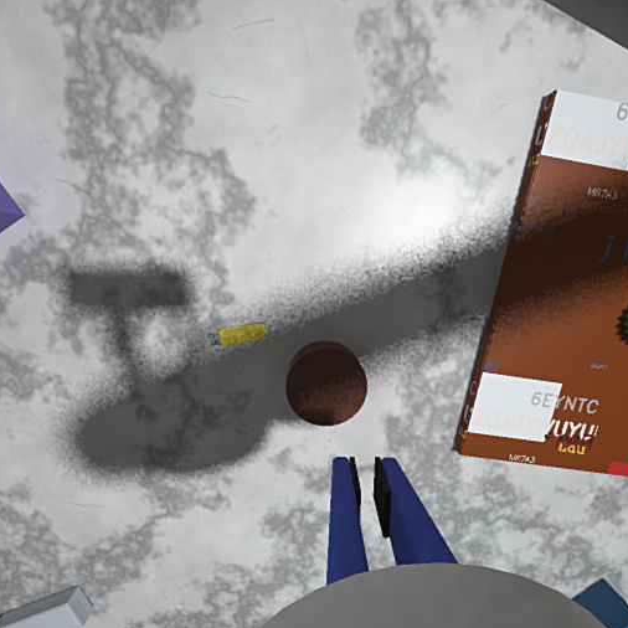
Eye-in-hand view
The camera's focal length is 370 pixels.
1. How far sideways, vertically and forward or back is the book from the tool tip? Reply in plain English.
Measured from the fingertips in the gripper frame, the book lies 6.1 inches right, 2.3 inches up and 4.6 inches forward.
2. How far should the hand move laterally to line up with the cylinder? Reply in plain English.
For the fingers to line up with the cylinder, the hand should shift 0.5 inches left.
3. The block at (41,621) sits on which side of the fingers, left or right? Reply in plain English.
From the hand's current position, the block at (41,621) is to the left.
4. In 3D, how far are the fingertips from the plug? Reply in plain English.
From the end effector fingertips to the plug it is 5.4 inches.
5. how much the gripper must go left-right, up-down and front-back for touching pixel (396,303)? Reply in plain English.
The arm brings its fingertips to pixel (396,303) by translating the gripper 1.4 inches right, 2.2 inches up and 4.8 inches forward.
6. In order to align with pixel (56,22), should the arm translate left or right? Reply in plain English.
The side of the gripper that pixel (56,22) is on is the left.
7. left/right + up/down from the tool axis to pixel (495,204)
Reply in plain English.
The horizontal and vertical correction to target pixel (495,204) is 3.8 inches right and 4.7 inches up.
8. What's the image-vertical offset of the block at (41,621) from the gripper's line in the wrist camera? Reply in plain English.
Measured in the wrist cam image, the block at (41,621)'s vertical distance from the end effector's aim line is 7.1 inches down.
